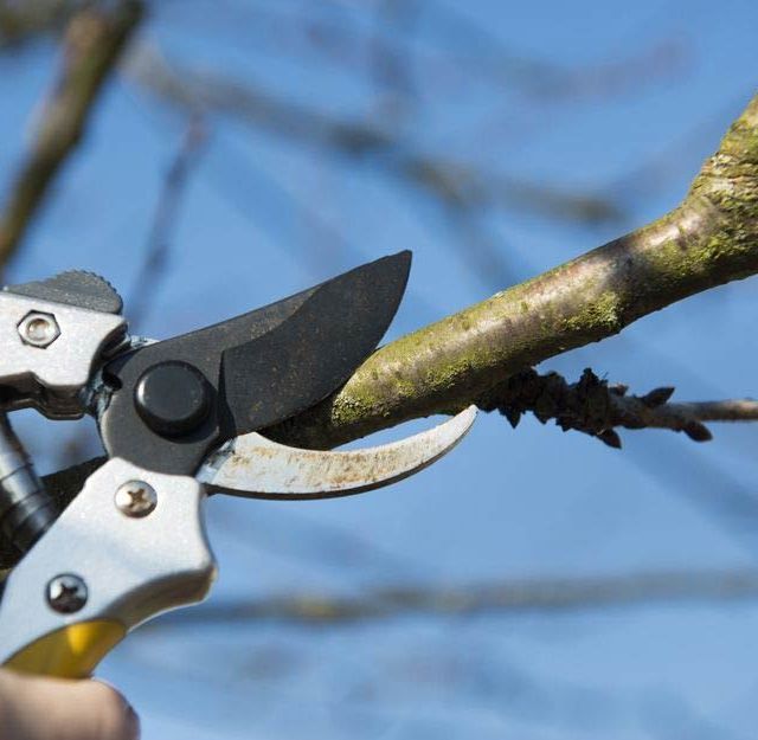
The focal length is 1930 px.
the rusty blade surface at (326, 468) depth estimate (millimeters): 419
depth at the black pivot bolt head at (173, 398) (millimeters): 423
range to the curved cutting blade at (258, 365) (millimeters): 431
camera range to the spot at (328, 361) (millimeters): 429
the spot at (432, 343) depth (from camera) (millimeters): 424
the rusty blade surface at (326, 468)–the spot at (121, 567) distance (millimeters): 52
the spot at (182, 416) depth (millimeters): 420
